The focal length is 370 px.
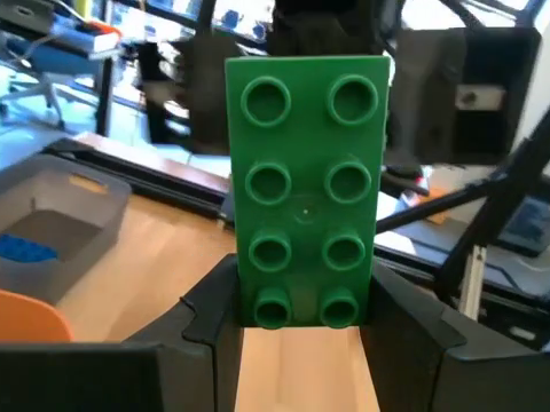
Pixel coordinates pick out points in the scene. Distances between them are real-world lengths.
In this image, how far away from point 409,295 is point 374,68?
0.05 meters

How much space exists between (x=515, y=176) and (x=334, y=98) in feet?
2.01

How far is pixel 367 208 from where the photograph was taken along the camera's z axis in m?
0.08

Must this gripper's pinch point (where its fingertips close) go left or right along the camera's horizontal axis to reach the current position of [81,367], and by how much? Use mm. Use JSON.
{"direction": "left", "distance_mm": 27}

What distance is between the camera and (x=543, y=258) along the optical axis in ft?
10.90

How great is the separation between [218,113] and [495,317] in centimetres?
72.1

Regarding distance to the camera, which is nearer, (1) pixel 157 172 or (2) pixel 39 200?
(2) pixel 39 200

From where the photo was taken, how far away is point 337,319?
3.52 inches

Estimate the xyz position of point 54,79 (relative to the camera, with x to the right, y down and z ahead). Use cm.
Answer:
(-165.0, -94.7, 273.8)

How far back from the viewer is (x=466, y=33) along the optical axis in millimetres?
169

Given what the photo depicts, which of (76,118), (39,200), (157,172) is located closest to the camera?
(39,200)

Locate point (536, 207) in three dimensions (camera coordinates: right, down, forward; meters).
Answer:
(2.291, 0.016, 3.240)

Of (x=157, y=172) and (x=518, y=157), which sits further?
(x=157, y=172)

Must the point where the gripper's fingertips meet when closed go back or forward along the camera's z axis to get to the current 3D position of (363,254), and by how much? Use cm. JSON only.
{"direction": "back", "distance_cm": 2.5}

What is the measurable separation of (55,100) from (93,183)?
2707 mm

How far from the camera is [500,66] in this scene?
0.567 feet

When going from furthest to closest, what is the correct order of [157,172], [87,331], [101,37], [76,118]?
[76,118]
[101,37]
[157,172]
[87,331]

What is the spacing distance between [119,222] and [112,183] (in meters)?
0.06

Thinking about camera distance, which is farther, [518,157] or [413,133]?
[518,157]

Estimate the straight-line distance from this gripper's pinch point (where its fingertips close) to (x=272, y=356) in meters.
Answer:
0.37

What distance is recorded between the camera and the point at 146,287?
0.47 meters

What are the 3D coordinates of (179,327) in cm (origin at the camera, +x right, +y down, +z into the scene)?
(-1.7, 2.1, 6.4)

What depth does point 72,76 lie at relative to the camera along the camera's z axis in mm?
2645

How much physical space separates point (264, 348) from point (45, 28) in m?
1.84

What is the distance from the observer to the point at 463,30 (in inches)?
6.61

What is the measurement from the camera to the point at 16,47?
2.44m

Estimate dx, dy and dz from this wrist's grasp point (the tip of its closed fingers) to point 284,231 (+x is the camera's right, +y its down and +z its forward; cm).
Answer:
(-0.7, -1.4, -2.5)
